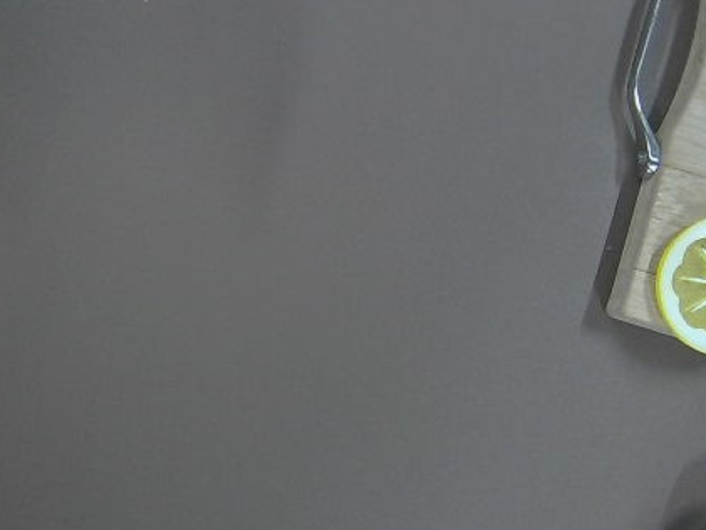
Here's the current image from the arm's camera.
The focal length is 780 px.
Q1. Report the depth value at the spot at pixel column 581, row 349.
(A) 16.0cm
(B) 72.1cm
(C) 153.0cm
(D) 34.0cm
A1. D

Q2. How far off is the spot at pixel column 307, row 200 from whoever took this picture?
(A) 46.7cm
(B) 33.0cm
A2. B

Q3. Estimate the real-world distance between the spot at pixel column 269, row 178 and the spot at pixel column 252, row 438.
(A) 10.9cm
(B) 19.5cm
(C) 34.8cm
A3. A

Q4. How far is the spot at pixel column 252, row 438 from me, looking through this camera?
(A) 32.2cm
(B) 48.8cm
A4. A

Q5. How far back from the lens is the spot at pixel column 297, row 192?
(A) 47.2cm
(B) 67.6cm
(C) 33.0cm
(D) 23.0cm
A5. C

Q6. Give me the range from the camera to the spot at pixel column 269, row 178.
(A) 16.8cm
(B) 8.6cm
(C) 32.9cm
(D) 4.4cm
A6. C

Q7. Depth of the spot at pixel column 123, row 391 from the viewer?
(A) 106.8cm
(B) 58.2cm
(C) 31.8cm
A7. C

